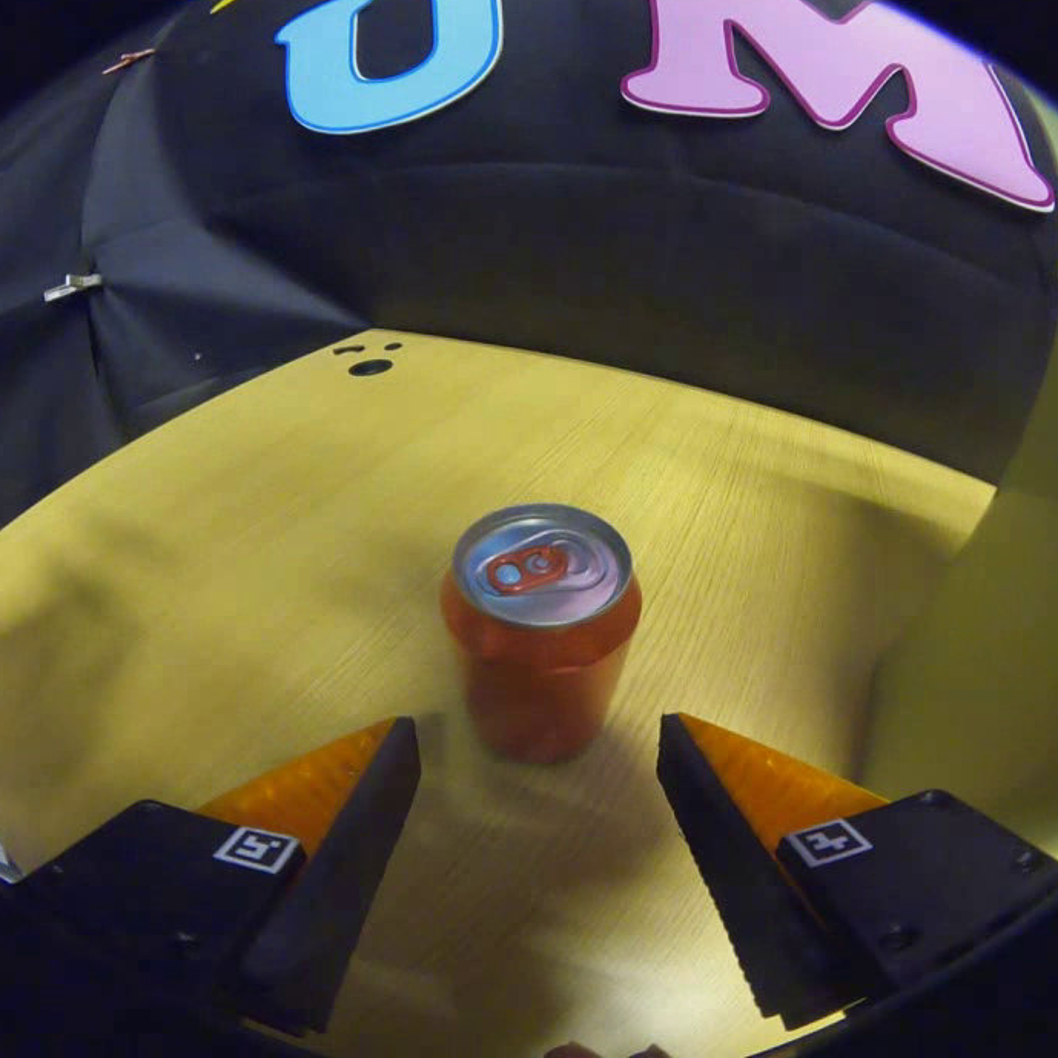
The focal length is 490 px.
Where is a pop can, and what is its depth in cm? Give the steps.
Pixel: (541, 591)
Opposite edges: (458, 654), (641, 606)
Apparent span = sqrt((641 - 458)^2 + (654 - 606)^2) = 189 px
Real span ≈ 5.6 cm
Depth = focal length * real span / apparent span = 490 * 5.6 / 189 = 14.5 cm
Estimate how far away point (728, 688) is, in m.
0.222
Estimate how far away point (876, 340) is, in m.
0.329
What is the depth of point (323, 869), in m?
0.063
